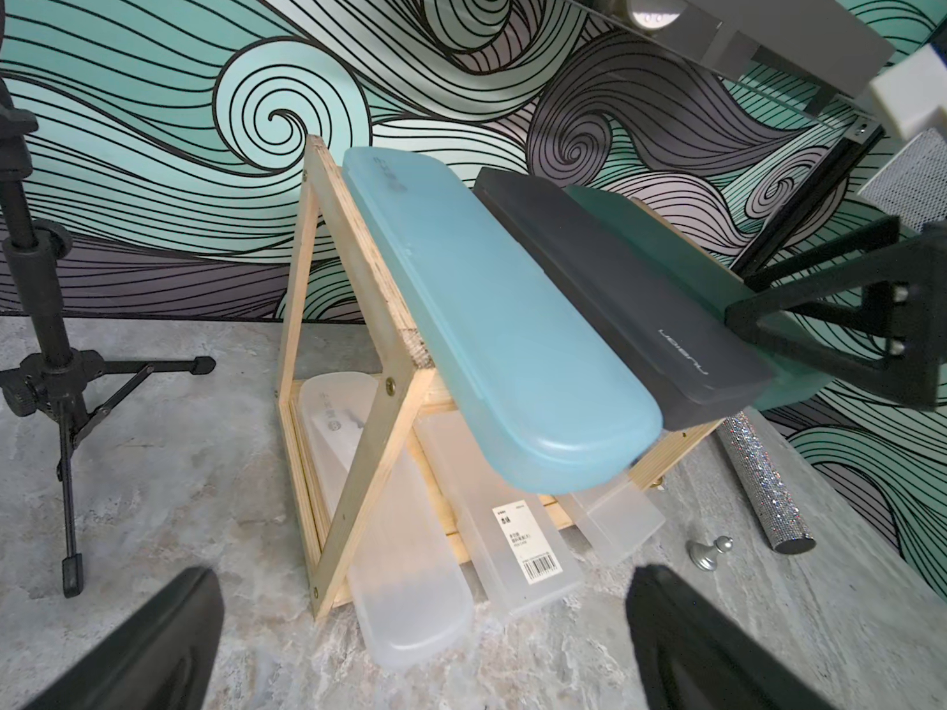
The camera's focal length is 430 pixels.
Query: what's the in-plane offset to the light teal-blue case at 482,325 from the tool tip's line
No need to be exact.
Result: 23mm right; 16mm up
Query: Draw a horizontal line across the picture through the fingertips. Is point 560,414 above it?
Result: yes
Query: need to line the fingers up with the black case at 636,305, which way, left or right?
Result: right
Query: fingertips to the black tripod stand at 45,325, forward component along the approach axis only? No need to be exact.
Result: 162mm
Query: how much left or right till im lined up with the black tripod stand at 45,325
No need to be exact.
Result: 217mm left
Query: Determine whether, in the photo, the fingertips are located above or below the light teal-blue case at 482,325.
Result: below
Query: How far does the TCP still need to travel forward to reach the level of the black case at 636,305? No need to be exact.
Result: 152mm
